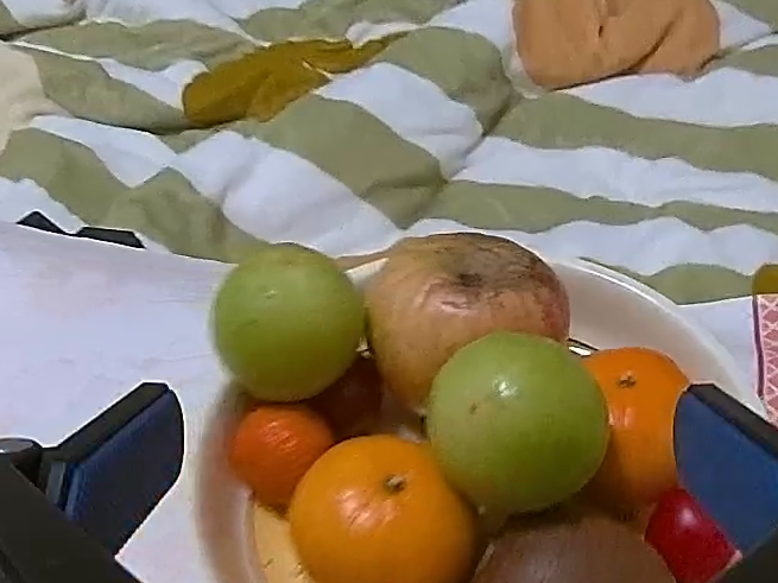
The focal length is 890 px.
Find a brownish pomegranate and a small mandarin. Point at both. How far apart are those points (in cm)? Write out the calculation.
Brownish pomegranate: at (470, 306), depth ≈ 29.1 cm
Small mandarin: at (277, 451), depth ≈ 28.6 cm
Gap across the image ≈ 8.1 cm
Depth gap = 29.1 − 28.6 = 0.5 cm
Straight-line distance = √(gap across the image² + depth gap²) = √(8.1² + 0.5²) = 8.1 cm
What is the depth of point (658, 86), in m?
0.835
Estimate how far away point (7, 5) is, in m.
0.983
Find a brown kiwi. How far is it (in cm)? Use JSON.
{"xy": [577, 580], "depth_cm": 23.7}
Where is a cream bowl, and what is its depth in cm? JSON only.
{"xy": [661, 306], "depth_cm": 32.9}
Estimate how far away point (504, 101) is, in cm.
82.1
